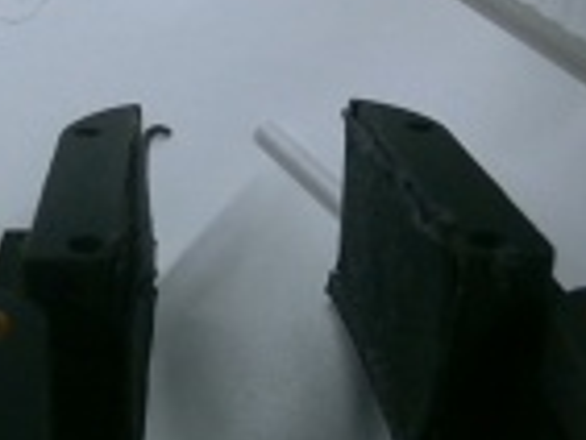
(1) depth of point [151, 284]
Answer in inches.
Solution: Looks like 3.7in.
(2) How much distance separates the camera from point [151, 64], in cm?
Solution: About 12.7cm.
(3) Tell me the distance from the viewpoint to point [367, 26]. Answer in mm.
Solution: It's roughly 127mm from the lens.
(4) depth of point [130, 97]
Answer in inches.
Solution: 4.9in, roughly.
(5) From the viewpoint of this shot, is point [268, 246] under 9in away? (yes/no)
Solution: yes
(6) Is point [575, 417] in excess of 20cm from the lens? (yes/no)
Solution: no
